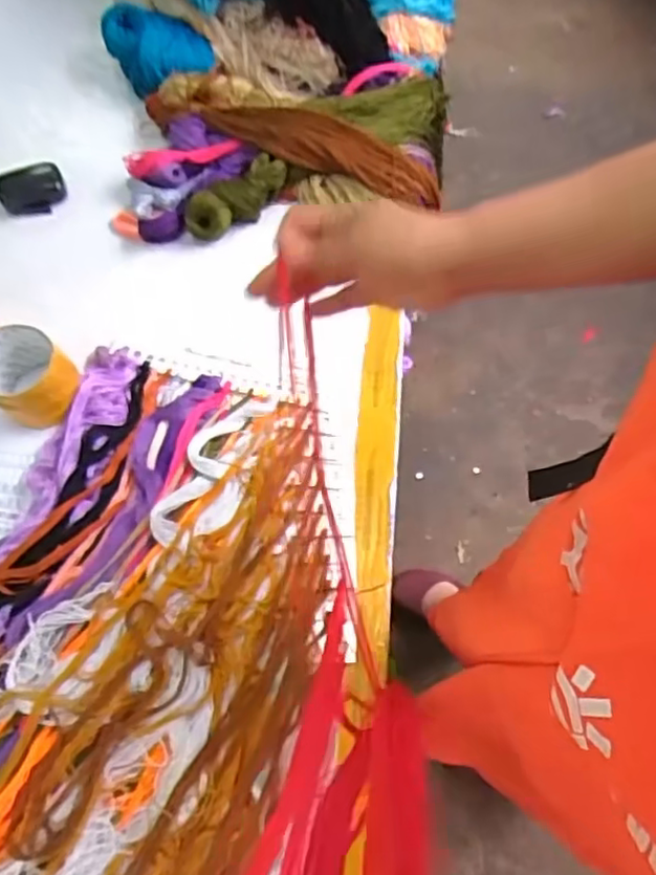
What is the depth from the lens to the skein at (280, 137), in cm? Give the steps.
Edges: (146, 101), (441, 196)
Physical size across the view ≈ 38.4 cm
Size in pixels = √((441 - 146)² + (196 - 101)²) = 310 px
Focal length ≈ 670 px
Depth = focal length · physical size / size in pixels = 670 · 38.4 / 310 = 83.0 cm
